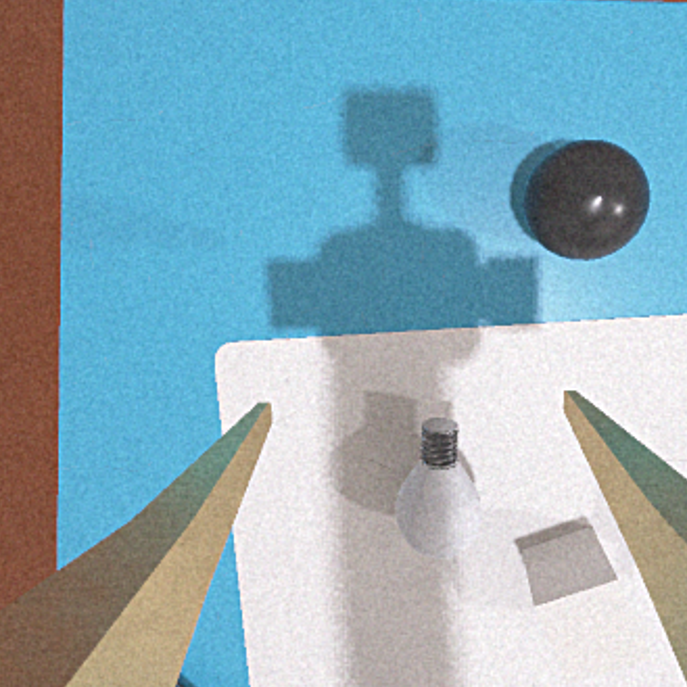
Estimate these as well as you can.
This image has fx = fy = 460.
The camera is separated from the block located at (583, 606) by 19.1 cm.
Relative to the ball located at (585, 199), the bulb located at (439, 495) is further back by 5.2 cm.
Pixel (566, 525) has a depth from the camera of 22.2 cm.
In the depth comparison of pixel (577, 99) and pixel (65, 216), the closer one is pixel (577, 99).
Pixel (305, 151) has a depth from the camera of 21.6 cm.
